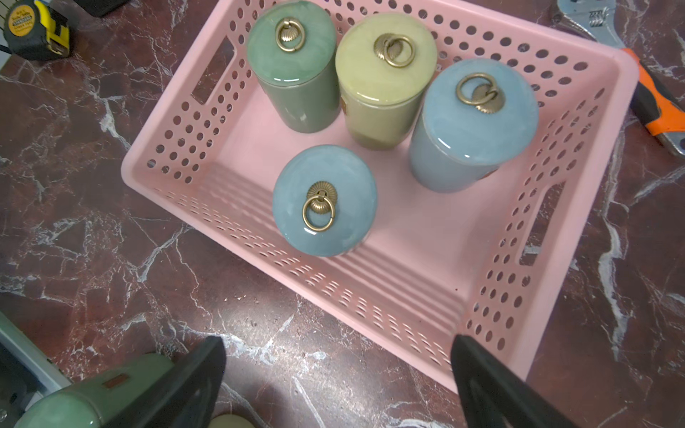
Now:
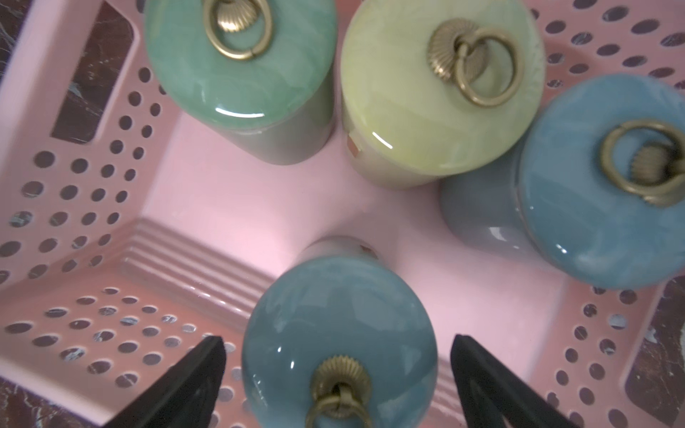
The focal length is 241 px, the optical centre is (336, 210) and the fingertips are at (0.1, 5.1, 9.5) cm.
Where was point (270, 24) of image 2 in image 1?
[304, 37]
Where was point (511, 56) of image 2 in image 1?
[410, 46]
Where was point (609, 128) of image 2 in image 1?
[461, 80]
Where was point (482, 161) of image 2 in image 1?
[405, 98]
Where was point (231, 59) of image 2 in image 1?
[284, 51]
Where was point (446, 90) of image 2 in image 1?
[382, 63]
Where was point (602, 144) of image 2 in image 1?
[456, 87]
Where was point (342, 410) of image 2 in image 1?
[321, 203]
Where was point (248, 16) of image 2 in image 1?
[294, 34]
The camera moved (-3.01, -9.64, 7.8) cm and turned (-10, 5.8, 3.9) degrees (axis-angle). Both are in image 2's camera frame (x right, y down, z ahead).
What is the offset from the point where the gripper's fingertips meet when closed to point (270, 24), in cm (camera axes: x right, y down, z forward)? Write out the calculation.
Same point in image 1: (304, 37)
Lens distortion: small, but non-square pixels can throw off triangulation
Depth ≈ 8.6 cm
Right of the camera ≈ -2.3 cm
Down from the camera ≈ -6.2 cm
Offset = (right, down, depth) − fingertips = (-2.3, -6.2, 8.6) − (0.1, 5.1, 9.5) = (-2.4, -11.3, -0.9) cm
Between the fingers? no
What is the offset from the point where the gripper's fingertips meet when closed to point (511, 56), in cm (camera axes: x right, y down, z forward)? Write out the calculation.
Same point in image 1: (410, 46)
Lens distortion: small
Without the rotation = (410, 46) rotated by (10, -5.8, -3.9) degrees = (379, -24)
Parallax in x = 379 − 511 = -132 px
Pixels from centre = 379 − 336 = 43 px
Depth = (focal length × move right − pixels from centre × move ahead) / parallax = (241 × (-3.01) − 43 × 7.8) / (-132) = (-725.41 − 335.4) / (-132) = -1060.81 / (-132) = 8.0 cm
Right of the camera ≈ 5.9 cm
Down from the camera ≈ -4.8 cm
Offset = (right, down, depth) − fingertips = (5.9, -4.8, 8.0) − (0.1, 5.1, 9.5) = (5.8, -9.9, -1.5) cm
Between the fingers? no
